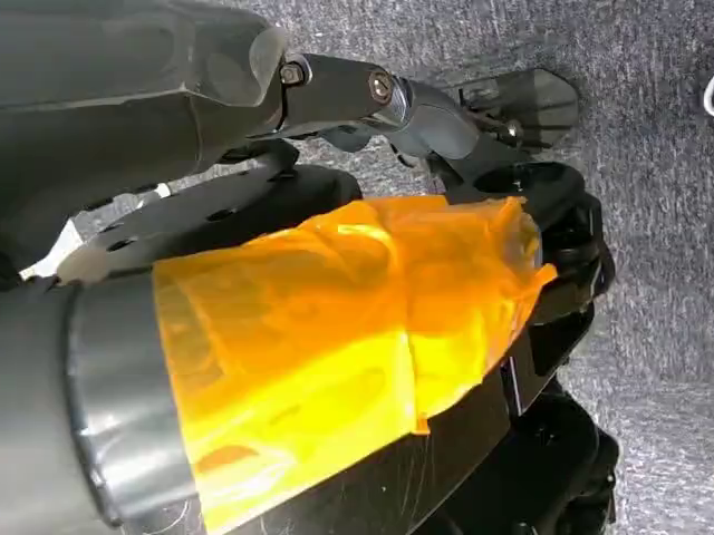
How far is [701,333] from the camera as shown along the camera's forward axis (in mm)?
594

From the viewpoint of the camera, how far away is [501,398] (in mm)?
201

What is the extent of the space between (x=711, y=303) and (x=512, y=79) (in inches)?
14.16

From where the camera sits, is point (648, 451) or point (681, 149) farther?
point (648, 451)

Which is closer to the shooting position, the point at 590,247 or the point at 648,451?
the point at 590,247

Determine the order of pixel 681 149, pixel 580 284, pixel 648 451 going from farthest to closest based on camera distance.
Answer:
pixel 648 451 → pixel 681 149 → pixel 580 284

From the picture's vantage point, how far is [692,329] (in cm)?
59.7

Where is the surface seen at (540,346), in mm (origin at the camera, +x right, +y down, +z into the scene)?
(83, 36, 216)

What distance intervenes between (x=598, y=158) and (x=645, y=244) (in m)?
0.121

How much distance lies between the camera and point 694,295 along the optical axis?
575 millimetres

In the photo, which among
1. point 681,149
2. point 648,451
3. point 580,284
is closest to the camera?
point 580,284

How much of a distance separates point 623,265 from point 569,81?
0.772 ft

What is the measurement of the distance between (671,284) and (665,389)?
172 mm

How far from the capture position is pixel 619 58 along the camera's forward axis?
49.3cm

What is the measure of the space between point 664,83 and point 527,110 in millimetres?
133

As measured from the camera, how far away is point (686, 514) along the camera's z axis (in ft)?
2.453

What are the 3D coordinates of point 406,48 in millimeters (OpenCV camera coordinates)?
(60, -265, 582)

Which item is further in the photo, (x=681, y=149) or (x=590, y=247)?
(x=681, y=149)

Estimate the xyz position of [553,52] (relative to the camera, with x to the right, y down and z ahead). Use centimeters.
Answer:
(21.2, -23.1, 51.7)

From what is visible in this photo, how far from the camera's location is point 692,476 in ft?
2.328

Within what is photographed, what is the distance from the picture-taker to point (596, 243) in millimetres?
218

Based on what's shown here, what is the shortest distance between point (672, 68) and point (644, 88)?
28 mm

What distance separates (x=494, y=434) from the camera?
19.7cm
